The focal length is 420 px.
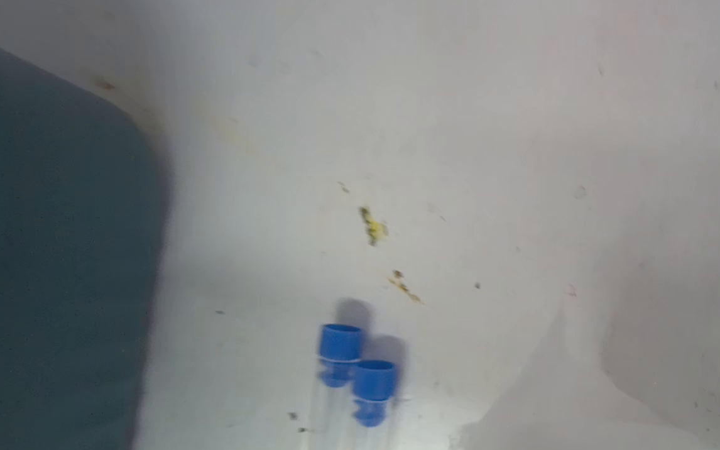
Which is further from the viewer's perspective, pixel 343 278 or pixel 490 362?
pixel 343 278

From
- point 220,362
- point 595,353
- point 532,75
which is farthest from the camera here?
point 220,362

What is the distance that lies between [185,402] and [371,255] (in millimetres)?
101

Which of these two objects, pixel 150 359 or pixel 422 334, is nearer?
pixel 422 334

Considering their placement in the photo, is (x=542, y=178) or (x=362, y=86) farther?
(x=362, y=86)

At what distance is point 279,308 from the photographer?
181mm

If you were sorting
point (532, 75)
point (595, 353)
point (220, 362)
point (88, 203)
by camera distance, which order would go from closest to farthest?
point (595, 353) → point (532, 75) → point (88, 203) → point (220, 362)

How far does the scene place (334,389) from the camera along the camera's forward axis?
16.7cm

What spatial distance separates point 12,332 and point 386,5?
0.527 feet

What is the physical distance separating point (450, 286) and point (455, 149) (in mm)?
48

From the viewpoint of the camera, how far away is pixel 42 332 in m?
0.16

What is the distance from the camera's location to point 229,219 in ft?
0.64

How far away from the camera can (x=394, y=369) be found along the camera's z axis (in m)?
0.15

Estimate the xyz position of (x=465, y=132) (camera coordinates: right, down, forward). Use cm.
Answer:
(4.0, -3.2, 15.6)

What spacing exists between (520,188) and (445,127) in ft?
0.12

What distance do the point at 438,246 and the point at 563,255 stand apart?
0.04 metres

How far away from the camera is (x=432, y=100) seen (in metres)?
0.16

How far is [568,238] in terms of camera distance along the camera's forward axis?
13.5 cm

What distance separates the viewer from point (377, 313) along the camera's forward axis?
0.535 ft

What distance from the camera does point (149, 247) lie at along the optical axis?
0.652ft

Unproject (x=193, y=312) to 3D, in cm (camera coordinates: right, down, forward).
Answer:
(-6.7, 3.6, 19.8)

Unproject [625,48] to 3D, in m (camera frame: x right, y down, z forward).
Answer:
(0.092, -0.058, 0.135)

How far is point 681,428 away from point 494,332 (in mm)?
68
